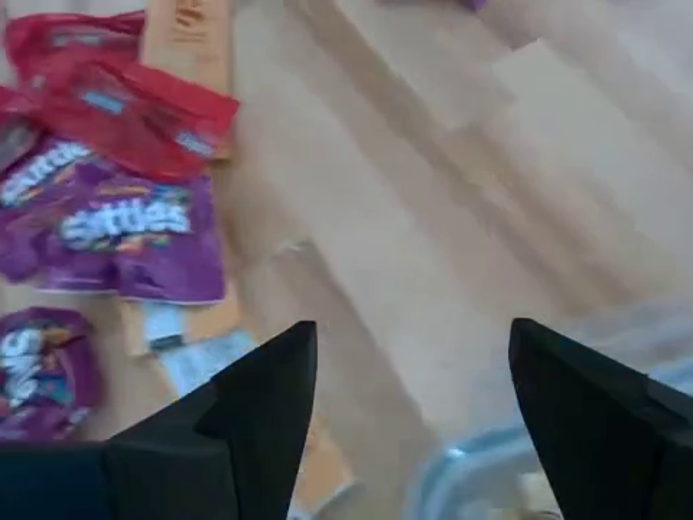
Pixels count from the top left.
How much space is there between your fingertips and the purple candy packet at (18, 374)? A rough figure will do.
The fingertips are 16 centimeters from the purple candy packet at (18, 374).
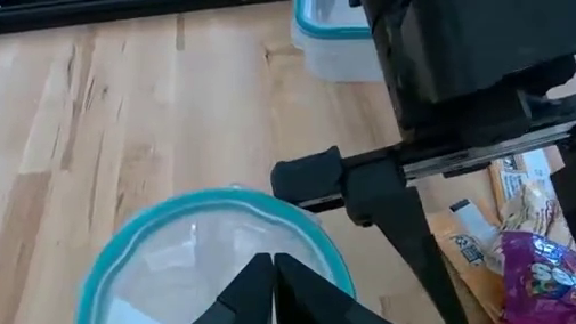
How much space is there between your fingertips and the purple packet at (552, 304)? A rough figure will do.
The fingertips are 16 centimeters from the purple packet at (552, 304).
